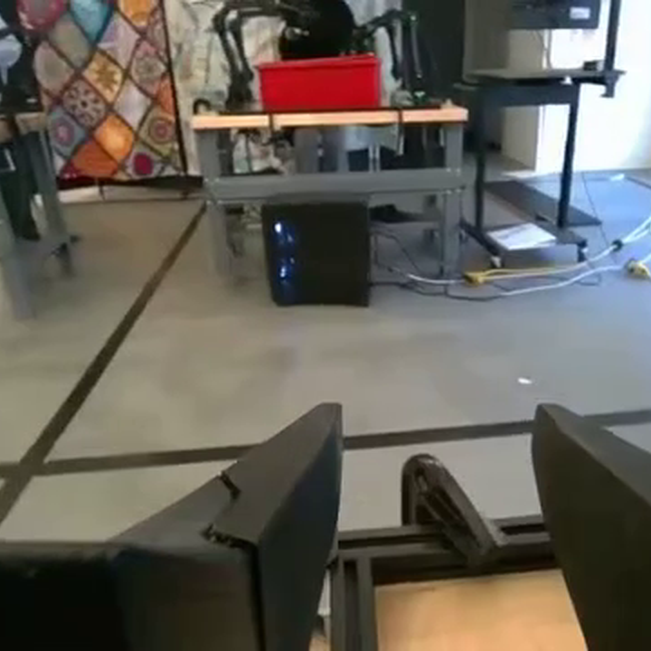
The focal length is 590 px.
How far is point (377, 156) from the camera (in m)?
2.831
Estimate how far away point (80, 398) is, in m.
2.018
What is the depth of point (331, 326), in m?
2.548
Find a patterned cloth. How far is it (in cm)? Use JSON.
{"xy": [102, 66], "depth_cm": 438.7}
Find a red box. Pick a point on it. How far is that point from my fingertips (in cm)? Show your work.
Where the fingertips would meet: pixel (441, 433), depth ≈ 11.0 cm
Red box: pixel (315, 84), depth ≈ 255.3 cm
Forward = object depth − fingertip depth = 255.3 − 11.0 = 244.3 cm
Right of the fingertips ≈ -32.4 cm
Down from the fingertips ≈ -110.3 cm
Distance = √(forward² + right² + down²) = √(244.3² + (-32.4)² + (-110.3)²) = 270.0 cm
